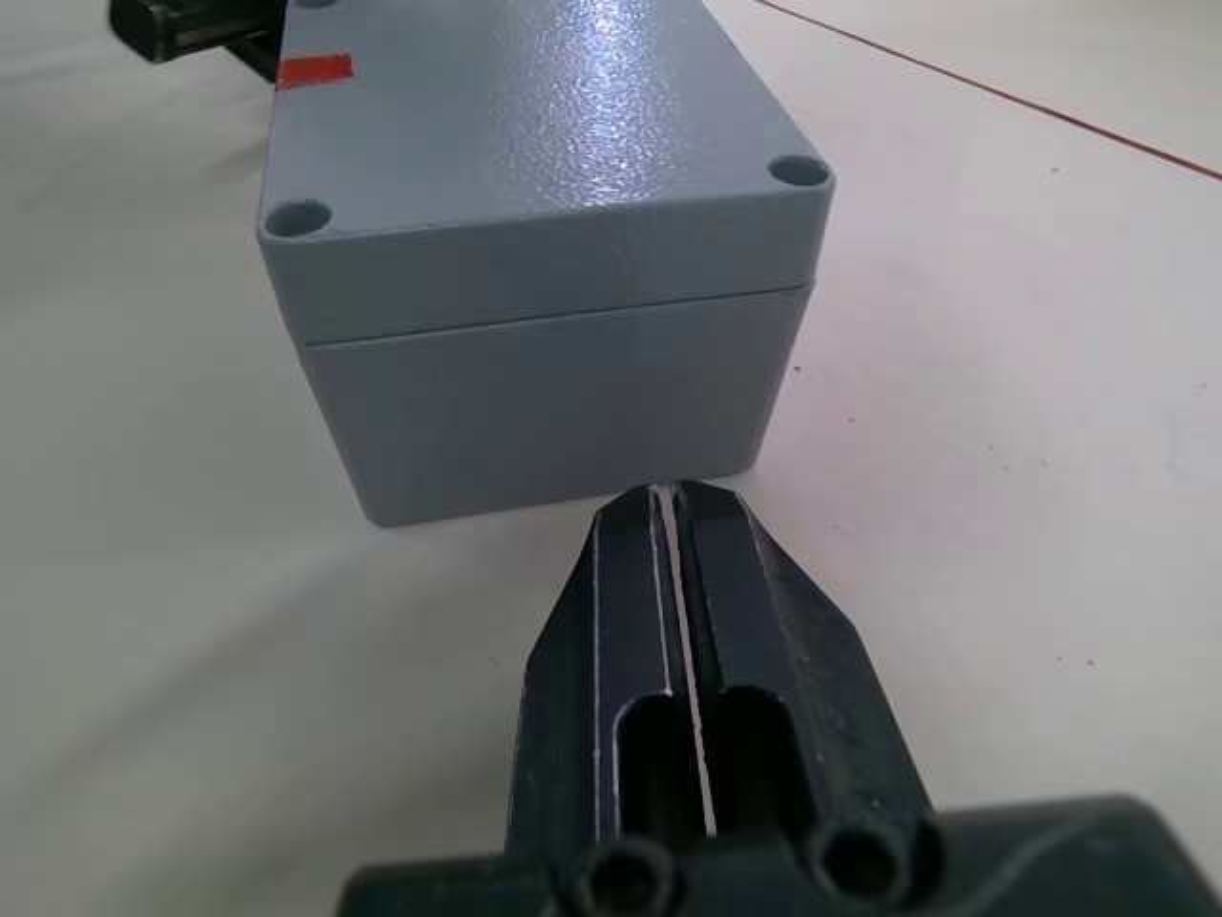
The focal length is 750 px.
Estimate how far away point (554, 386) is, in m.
0.10
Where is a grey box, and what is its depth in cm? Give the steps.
Position in the image: (541, 228)
Opposite edges: (266, 262), (814, 262)
Size in pixels = 814 - 266 = 548 px
Physical size ~ 6.4 cm
Depth = focal length * physical size / size in pixels = 750 * 6.4 / 548 = 8.8 cm
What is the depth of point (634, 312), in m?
0.10
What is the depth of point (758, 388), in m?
0.11
